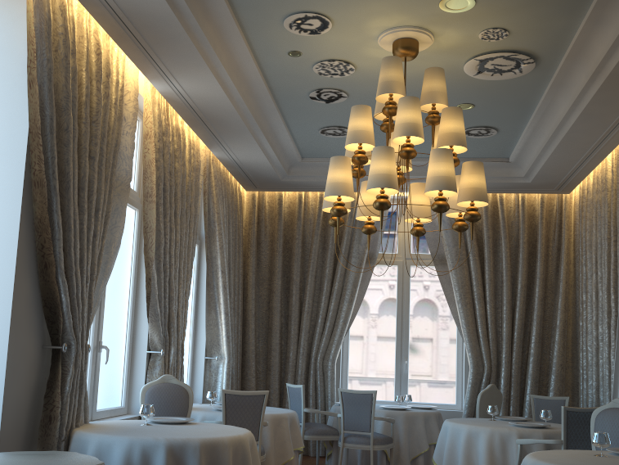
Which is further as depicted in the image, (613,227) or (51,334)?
(613,227)

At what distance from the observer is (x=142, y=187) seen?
8085 millimetres

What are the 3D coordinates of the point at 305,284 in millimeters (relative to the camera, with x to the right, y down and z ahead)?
(-66, 823, 11454)

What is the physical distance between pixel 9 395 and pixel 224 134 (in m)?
4.53

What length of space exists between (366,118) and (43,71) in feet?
8.47

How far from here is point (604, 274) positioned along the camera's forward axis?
369 inches

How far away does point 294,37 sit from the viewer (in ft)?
21.8

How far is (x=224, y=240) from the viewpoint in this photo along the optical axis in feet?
32.4

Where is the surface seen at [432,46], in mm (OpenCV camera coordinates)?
(1121, -1701, 6750)

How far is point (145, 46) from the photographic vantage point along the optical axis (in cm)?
633

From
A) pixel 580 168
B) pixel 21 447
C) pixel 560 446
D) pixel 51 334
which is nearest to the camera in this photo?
pixel 21 447

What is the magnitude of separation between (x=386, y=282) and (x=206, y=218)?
897 centimetres

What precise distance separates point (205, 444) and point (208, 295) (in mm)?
4809

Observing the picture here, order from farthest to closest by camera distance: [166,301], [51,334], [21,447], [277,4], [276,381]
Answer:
[276,381], [166,301], [277,4], [51,334], [21,447]

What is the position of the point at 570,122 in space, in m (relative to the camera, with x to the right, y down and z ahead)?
(2.82, -1.19, 7.99)

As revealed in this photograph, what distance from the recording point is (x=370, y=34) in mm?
6559

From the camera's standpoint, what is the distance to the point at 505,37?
650 cm

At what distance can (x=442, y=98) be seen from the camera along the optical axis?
20.9 feet

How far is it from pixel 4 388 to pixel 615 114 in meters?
6.31

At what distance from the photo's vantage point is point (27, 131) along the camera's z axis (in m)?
5.24

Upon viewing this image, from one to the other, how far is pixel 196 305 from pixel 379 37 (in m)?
5.11

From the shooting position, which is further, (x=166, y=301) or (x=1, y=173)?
(x=166, y=301)
